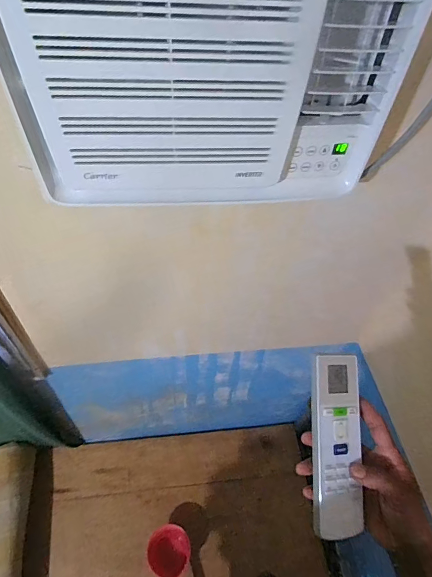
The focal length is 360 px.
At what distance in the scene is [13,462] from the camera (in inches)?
52.92

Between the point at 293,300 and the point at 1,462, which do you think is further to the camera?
the point at 1,462

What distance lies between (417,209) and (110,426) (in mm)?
1326

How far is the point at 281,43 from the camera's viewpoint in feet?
1.292

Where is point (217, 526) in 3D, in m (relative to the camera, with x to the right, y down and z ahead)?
(0.007, 0.925, 1.420)

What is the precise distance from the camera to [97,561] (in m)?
1.339

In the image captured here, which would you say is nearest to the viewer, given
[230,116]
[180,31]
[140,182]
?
[180,31]

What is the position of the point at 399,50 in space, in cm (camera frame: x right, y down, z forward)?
(21.1, -27.4, 41.9)

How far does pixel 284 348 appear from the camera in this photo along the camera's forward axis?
114.8 centimetres

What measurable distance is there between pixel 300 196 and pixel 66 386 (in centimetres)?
97.1

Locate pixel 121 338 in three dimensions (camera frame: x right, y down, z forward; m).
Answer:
(-0.271, 0.143, 1.048)

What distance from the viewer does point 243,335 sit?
112.3 cm

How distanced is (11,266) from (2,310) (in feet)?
0.366

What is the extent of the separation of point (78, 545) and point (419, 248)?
4.982ft

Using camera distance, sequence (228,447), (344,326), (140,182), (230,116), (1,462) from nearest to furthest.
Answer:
(230,116), (140,182), (344,326), (1,462), (228,447)

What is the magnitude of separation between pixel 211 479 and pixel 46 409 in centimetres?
72.2

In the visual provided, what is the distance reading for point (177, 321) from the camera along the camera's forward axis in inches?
41.70

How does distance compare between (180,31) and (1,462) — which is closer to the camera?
(180,31)

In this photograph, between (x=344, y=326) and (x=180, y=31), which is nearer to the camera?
(x=180, y=31)

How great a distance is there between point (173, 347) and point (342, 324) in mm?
502

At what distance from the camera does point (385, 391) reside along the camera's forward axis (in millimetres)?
1005

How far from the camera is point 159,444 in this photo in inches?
62.33

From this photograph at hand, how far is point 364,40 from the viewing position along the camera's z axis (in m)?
0.436
